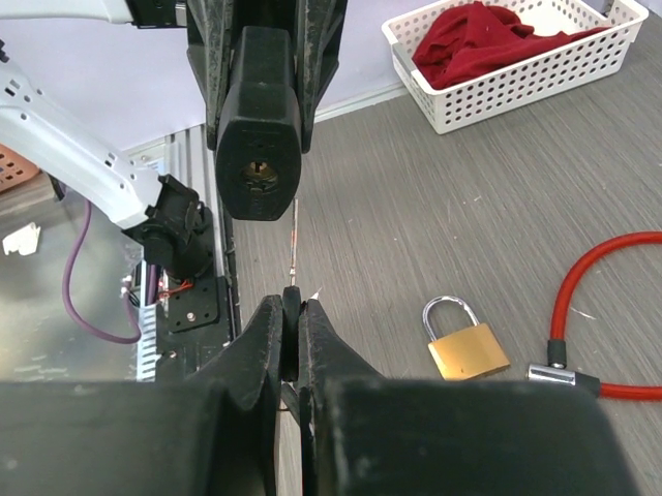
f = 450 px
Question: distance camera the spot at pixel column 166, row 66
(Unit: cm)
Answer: 70.9 cm.

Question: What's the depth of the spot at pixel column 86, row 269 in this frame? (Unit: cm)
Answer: 66.9 cm.

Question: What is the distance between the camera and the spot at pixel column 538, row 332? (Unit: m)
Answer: 0.483 m.

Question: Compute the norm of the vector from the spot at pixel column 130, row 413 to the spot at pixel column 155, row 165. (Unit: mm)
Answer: 806 mm.

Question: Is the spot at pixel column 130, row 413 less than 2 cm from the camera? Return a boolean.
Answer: False

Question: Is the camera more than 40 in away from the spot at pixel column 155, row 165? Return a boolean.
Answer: False

